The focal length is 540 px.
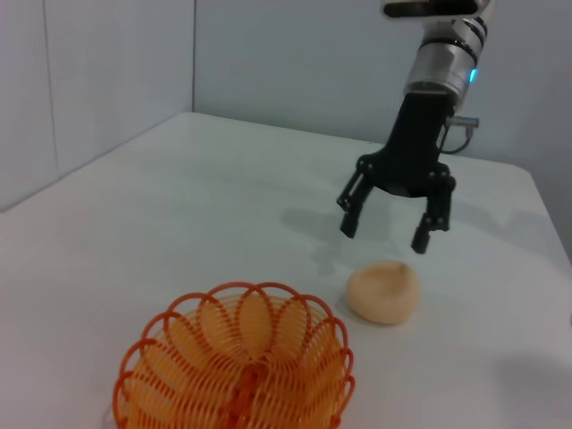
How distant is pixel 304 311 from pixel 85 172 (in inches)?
15.92

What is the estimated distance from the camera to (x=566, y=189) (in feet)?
2.942

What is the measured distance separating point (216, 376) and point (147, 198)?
0.323 metres

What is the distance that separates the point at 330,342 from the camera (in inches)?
14.98

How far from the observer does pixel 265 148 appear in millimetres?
837

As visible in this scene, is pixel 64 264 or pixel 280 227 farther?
pixel 280 227

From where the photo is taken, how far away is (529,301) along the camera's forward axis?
1.718 feet

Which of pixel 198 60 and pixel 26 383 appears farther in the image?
pixel 198 60

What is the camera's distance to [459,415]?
381 mm

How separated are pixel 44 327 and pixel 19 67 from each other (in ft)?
0.909

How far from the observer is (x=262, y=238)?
58.0cm

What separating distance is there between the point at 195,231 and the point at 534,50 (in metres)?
0.589

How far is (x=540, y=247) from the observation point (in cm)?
63.1

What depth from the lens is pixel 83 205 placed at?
0.604 m

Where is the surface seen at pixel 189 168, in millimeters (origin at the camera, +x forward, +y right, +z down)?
(732, -122, -65)

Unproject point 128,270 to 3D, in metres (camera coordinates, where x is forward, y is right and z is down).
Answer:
(0.499, -0.138, 0.049)

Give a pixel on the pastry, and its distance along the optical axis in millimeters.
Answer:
(382, 291), 455 millimeters

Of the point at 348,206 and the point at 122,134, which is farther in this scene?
the point at 122,134
